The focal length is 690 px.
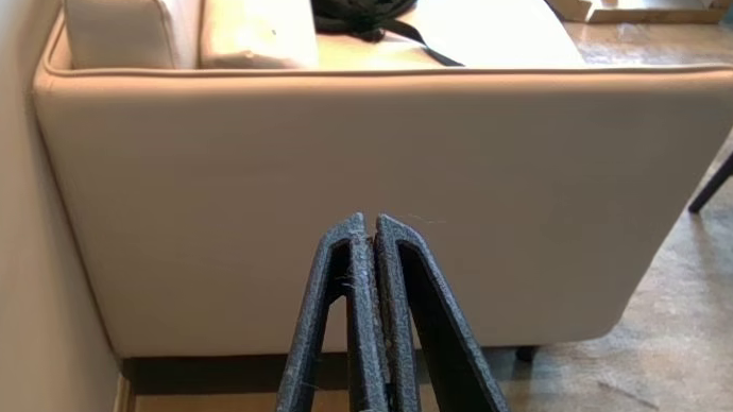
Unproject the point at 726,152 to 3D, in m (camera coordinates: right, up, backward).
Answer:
(0.909, 0.130, -1.864)

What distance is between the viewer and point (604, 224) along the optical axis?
1000 mm

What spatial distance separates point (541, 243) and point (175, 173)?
51.9 cm

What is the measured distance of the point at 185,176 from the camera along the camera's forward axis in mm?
844

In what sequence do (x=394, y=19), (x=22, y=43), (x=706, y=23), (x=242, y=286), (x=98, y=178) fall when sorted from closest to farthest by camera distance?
(x=22, y=43)
(x=98, y=178)
(x=242, y=286)
(x=394, y=19)
(x=706, y=23)

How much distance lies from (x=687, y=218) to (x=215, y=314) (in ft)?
3.875

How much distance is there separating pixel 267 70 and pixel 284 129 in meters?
0.080

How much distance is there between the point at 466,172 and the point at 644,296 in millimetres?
781

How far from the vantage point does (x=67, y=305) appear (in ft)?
2.789

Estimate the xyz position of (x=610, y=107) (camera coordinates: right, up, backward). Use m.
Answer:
(0.283, 0.112, -0.856)

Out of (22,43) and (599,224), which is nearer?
(22,43)

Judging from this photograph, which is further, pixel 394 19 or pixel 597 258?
pixel 394 19

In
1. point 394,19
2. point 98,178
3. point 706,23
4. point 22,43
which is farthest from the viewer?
point 706,23

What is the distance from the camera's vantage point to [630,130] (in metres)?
0.883

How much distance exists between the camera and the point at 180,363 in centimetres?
126.2

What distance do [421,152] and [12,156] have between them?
462 millimetres

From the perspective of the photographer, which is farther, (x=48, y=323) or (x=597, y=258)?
(x=597, y=258)

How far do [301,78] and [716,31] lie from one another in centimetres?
199.9

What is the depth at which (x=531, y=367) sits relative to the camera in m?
1.329

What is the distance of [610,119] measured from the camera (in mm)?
869

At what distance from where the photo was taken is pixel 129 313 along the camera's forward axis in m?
1.008

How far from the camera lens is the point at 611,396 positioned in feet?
4.261

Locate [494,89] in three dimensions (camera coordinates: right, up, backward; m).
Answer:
(0.143, 0.129, -0.823)
